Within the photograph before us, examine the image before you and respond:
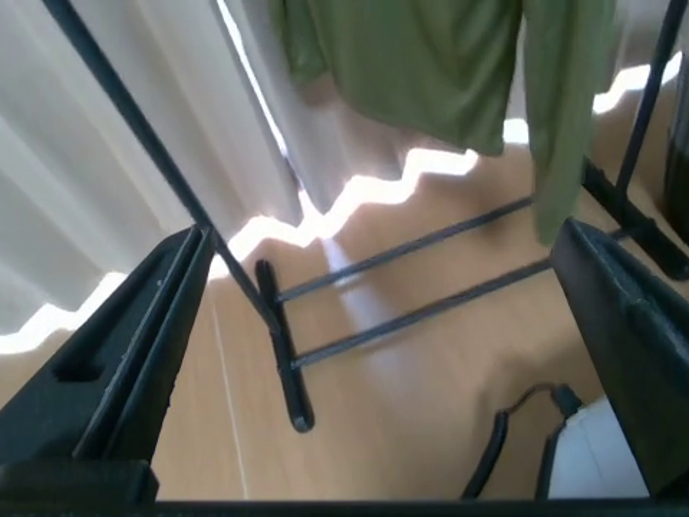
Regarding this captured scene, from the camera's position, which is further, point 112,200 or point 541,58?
point 112,200

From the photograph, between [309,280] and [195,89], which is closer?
[195,89]

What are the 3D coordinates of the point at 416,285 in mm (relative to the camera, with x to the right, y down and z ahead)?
(142, 52, 925)

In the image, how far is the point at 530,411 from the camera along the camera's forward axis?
756mm

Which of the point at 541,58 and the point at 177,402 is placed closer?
the point at 541,58

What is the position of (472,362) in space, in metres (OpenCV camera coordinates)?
(0.225, 0.182, 0.817)

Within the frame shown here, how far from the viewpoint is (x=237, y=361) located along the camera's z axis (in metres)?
0.908

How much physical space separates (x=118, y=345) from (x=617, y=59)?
1.101m

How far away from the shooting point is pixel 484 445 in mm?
737

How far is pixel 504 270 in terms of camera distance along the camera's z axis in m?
0.904

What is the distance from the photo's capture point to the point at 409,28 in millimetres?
542

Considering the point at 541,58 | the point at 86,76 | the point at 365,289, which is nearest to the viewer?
the point at 541,58

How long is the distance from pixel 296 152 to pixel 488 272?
434 mm

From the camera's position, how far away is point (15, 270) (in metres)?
0.896

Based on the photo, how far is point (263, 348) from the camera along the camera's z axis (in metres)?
0.911

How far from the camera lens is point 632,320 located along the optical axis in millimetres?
134

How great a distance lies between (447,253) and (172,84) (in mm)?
589

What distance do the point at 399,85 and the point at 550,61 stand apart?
0.183 meters

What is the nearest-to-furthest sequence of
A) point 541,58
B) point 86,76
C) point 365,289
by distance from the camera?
point 541,58 < point 86,76 < point 365,289

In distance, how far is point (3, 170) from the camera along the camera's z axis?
74.6 cm

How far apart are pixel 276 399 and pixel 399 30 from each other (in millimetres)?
633

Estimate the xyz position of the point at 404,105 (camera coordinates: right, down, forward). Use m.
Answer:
(0.080, -0.208, 0.631)

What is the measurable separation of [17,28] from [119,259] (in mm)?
454
